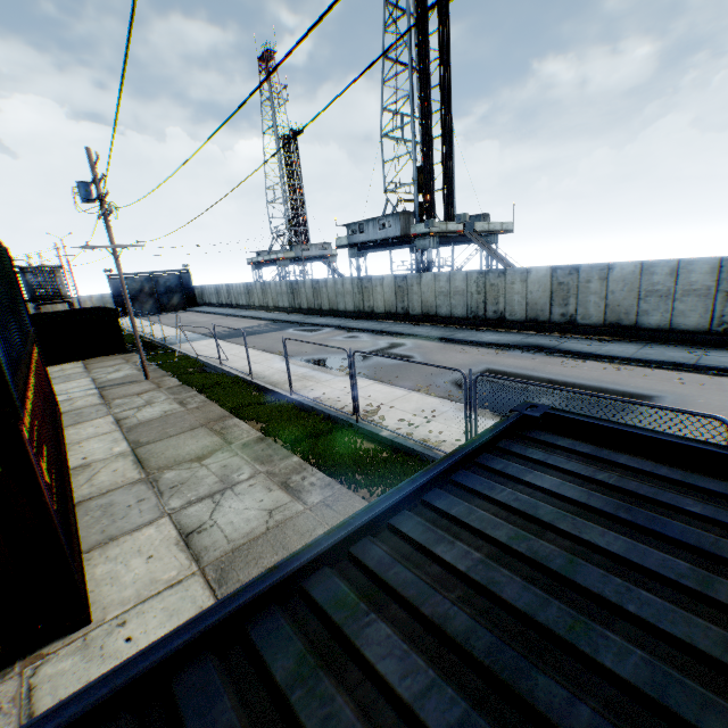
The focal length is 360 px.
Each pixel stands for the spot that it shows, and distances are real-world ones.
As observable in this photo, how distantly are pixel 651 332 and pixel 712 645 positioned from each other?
18.3m

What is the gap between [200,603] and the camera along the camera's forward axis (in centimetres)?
511

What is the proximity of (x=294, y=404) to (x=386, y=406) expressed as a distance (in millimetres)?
3315

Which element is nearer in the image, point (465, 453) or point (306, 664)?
point (306, 664)

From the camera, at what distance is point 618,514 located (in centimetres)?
203

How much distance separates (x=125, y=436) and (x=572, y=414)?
12.2 meters

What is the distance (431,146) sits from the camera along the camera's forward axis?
31281 millimetres

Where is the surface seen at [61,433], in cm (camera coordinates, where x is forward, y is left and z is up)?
(1105, 917, -212)

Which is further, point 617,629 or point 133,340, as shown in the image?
point 133,340

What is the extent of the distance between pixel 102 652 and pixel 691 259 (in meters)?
20.3

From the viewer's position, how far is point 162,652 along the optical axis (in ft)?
4.57

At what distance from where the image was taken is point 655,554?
175cm

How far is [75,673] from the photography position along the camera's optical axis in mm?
4324

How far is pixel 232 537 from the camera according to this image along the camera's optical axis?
6.34 meters

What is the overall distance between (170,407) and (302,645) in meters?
13.5

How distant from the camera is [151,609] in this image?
509 centimetres

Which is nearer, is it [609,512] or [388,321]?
[609,512]

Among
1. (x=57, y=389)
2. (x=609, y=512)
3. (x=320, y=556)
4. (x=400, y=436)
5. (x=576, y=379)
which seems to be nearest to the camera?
(x=320, y=556)

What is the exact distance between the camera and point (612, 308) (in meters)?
16.6

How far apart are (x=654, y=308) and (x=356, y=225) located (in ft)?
79.6

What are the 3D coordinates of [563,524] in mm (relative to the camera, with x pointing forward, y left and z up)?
(1989, -1091, -880)

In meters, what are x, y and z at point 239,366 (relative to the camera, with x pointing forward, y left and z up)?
(18.11, 6.20, -0.14)

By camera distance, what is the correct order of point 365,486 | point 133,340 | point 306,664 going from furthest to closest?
point 133,340
point 365,486
point 306,664
